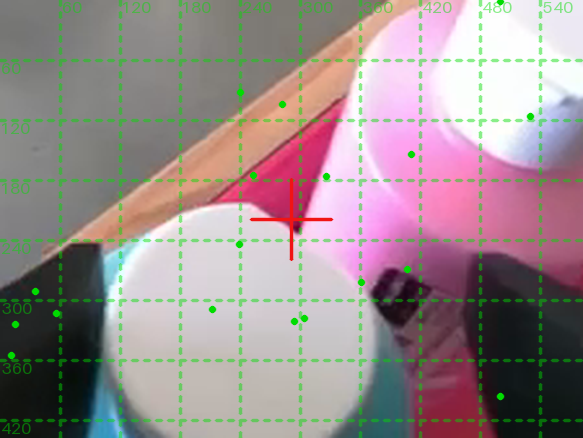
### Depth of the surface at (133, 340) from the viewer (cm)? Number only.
8.0

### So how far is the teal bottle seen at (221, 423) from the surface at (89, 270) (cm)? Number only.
3.0

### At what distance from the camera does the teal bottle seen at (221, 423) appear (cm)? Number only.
7.7

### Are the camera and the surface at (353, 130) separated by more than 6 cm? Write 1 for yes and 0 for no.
1

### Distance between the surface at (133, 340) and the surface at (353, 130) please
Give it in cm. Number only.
5.8

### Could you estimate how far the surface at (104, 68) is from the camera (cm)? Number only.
131.2

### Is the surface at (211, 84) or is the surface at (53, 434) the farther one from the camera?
surface at (211, 84)

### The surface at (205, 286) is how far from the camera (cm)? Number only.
8.3

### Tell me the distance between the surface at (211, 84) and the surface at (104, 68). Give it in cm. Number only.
17.2

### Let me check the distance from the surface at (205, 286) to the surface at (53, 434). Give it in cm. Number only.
2.2

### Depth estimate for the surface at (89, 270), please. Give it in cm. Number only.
9.8

